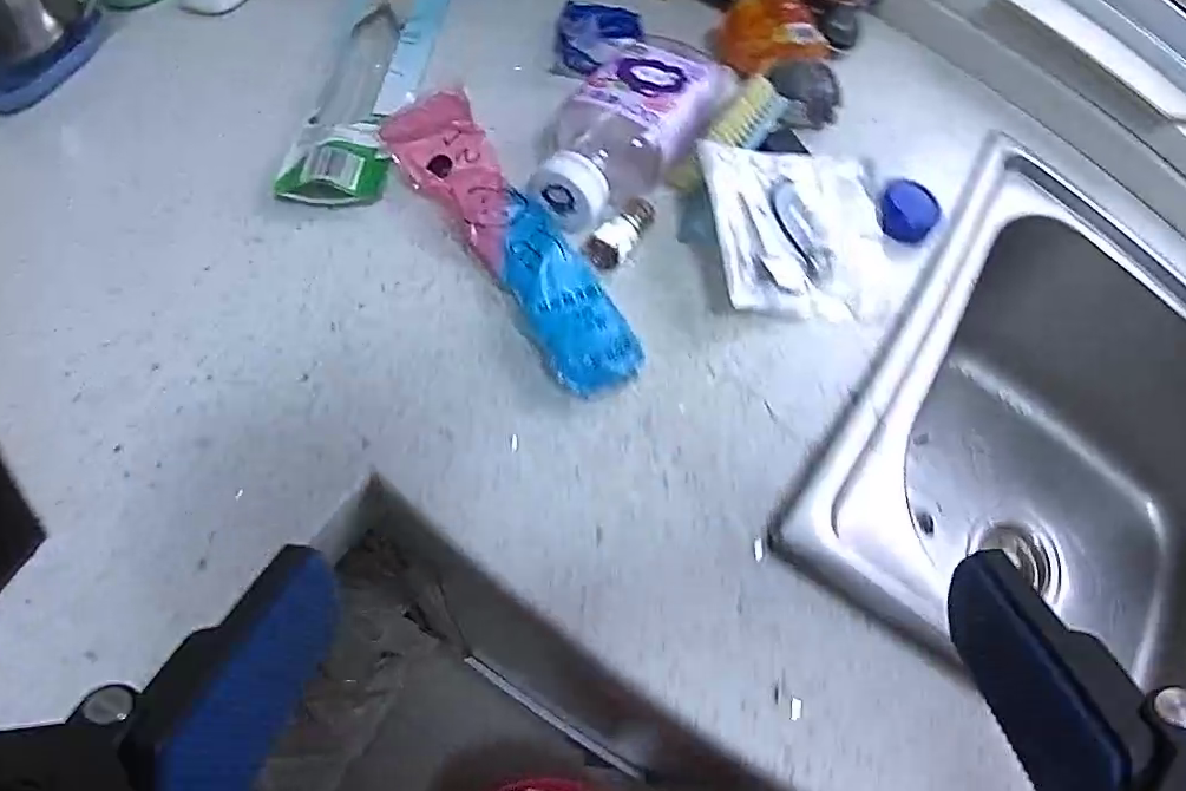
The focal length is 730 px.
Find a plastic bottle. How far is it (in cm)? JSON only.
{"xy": [642, 109], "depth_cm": 35.8}
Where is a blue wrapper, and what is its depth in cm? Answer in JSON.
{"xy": [590, 348], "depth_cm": 31.3}
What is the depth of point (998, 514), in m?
0.553
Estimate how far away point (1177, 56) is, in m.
0.489
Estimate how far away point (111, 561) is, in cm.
24.0
